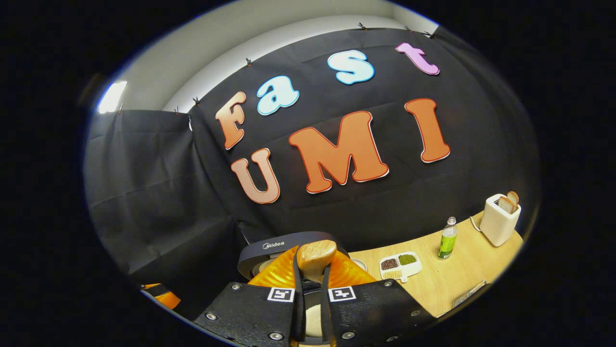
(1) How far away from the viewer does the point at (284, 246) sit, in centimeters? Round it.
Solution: Maybe 20 centimeters.
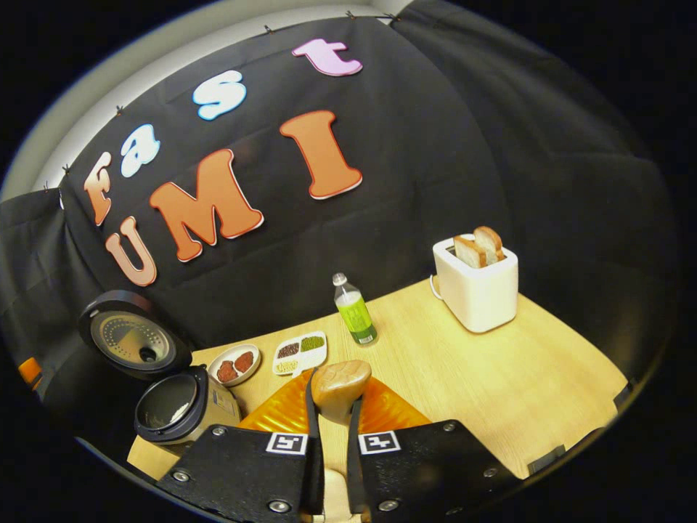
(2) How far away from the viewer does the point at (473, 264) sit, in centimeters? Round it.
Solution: Maybe 38 centimeters.
